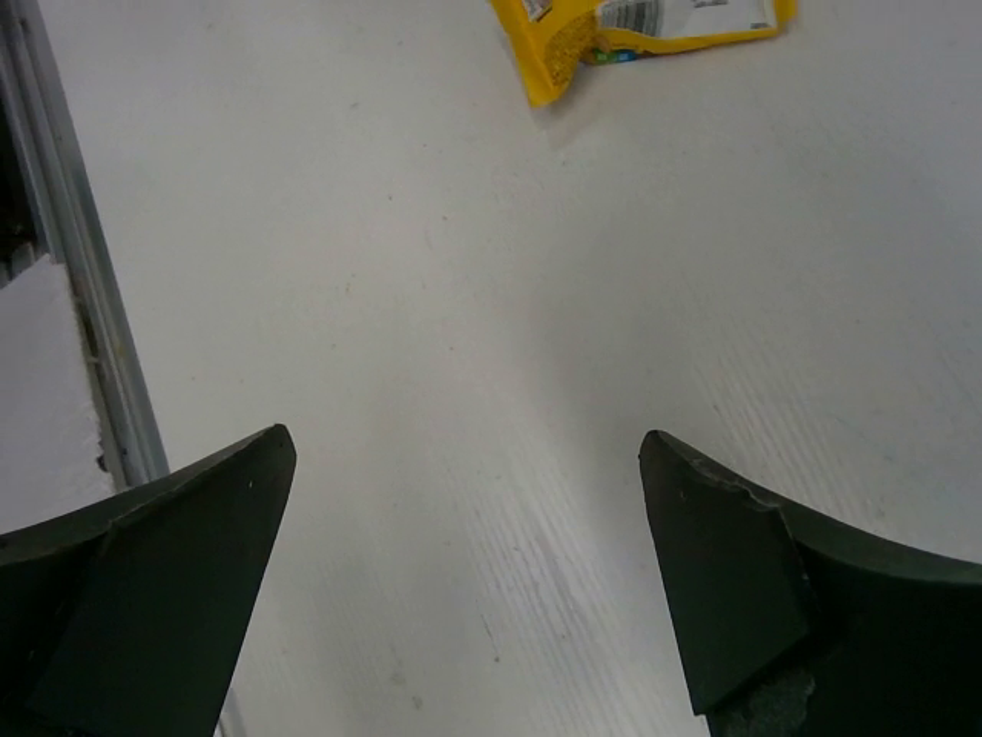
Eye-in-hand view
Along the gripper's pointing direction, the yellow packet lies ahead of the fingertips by 22.1 centimetres.
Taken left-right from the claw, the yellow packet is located 3.4 centimetres right.
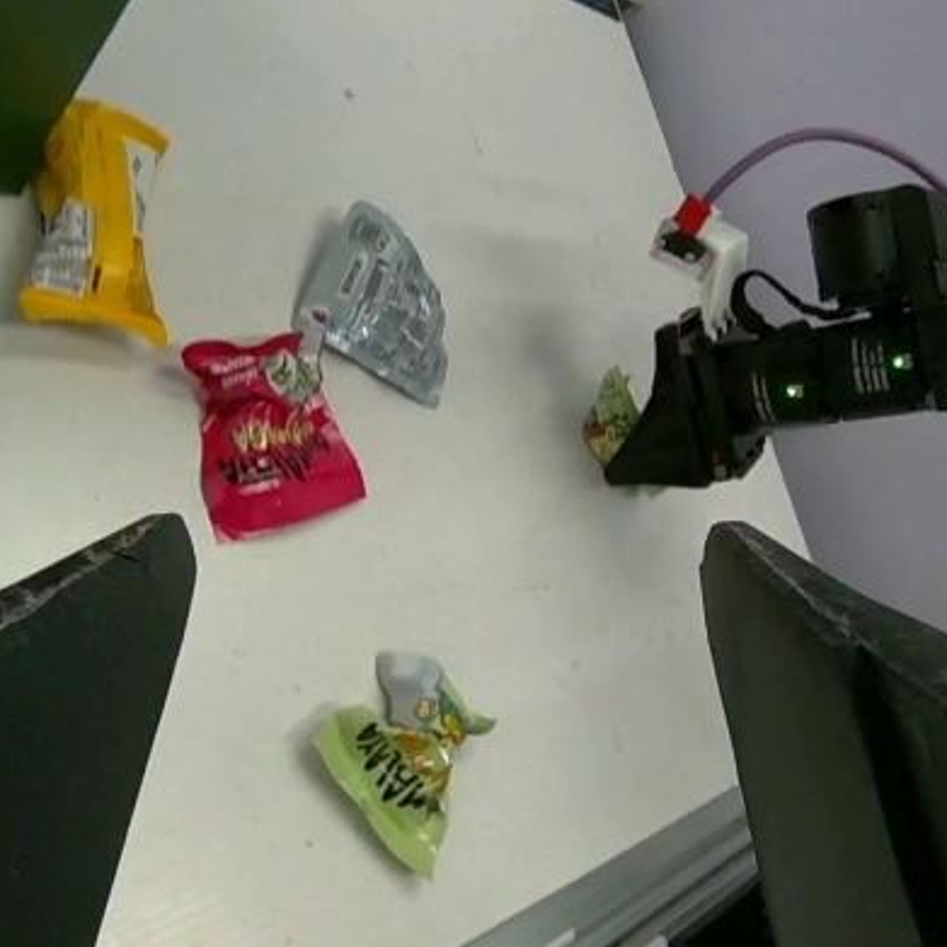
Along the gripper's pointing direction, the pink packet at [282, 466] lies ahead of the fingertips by 19.0 centimetres.
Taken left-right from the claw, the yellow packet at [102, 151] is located 16.5 centimetres left.
